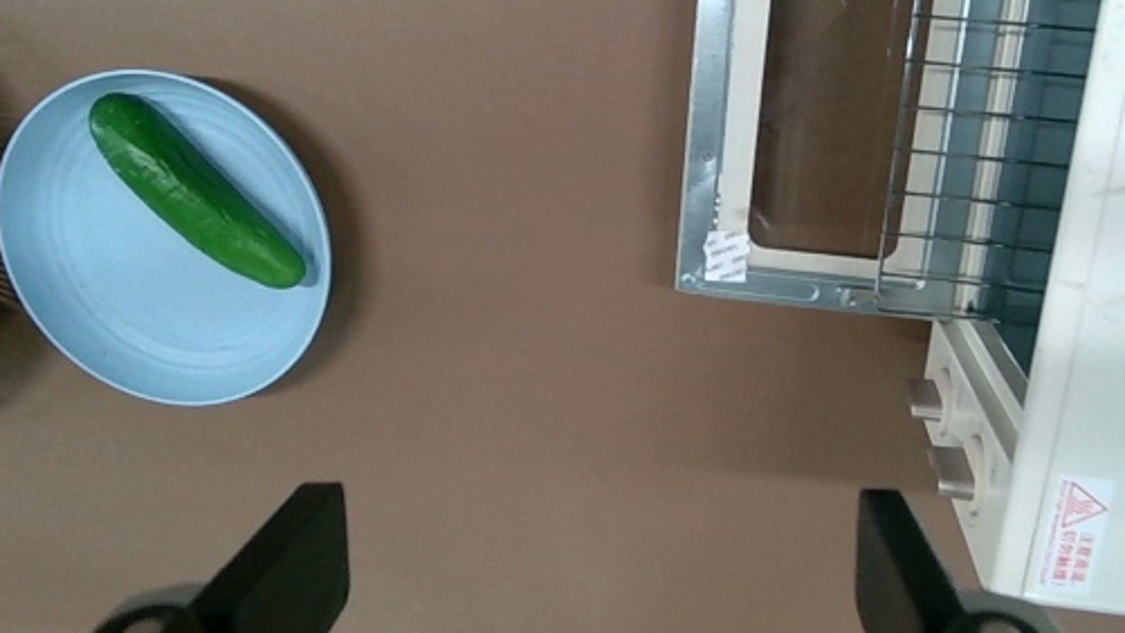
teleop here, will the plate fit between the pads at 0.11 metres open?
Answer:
nope
